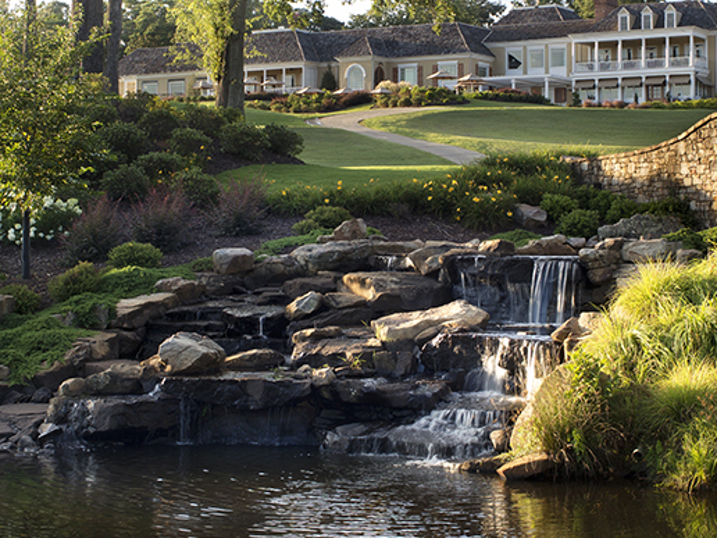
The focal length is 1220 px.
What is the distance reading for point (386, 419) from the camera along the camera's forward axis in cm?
1279

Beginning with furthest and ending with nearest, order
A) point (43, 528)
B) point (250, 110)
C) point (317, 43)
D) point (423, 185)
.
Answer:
point (317, 43)
point (250, 110)
point (423, 185)
point (43, 528)

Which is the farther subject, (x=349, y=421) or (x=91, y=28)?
(x=91, y=28)

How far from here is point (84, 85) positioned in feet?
54.1

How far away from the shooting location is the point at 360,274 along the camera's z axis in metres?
15.5

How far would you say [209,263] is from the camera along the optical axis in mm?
16806

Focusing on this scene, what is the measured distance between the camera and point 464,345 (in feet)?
44.2

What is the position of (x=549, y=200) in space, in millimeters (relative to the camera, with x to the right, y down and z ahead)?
(3220, -1144, 20511)

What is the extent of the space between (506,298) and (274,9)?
1786 centimetres

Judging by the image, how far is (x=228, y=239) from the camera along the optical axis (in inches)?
743

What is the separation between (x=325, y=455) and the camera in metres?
11.9

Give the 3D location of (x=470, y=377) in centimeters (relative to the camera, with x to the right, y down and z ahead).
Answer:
(123, 119, 1336)

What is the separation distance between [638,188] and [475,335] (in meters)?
9.00

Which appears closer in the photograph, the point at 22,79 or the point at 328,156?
the point at 22,79

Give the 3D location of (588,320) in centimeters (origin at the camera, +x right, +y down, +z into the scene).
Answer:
(251, 56, 1328)

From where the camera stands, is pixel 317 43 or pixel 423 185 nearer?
pixel 423 185

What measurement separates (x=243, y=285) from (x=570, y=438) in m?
6.72

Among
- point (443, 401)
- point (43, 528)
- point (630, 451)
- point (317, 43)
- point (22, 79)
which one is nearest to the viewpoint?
point (43, 528)

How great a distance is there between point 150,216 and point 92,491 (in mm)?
9218

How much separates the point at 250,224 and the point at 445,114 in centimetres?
2192

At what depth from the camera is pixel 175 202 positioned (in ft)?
63.7

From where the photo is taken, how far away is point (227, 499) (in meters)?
9.46

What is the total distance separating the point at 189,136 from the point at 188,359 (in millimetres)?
11985
